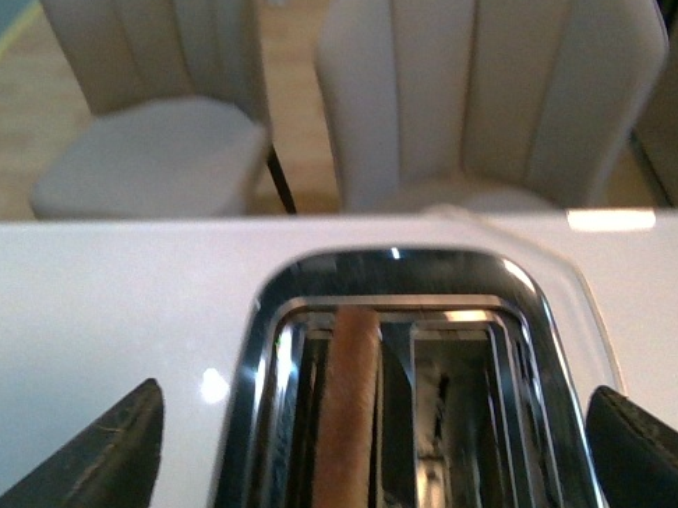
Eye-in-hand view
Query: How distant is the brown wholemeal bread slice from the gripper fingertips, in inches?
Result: 4.1 inches.
